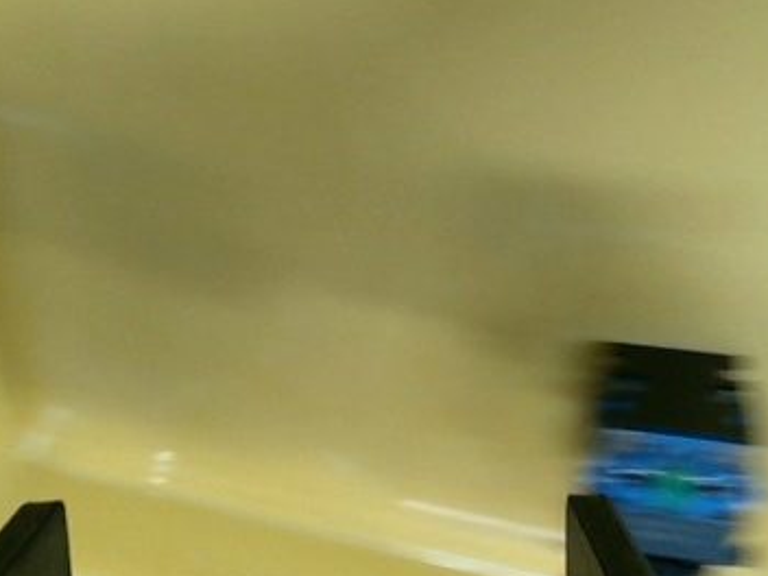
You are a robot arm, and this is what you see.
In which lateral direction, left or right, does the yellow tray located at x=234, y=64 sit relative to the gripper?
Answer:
left
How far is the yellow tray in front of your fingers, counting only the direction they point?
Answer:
1.4 in
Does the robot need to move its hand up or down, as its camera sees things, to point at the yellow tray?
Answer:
up
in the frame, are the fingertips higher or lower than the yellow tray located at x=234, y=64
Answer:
lower
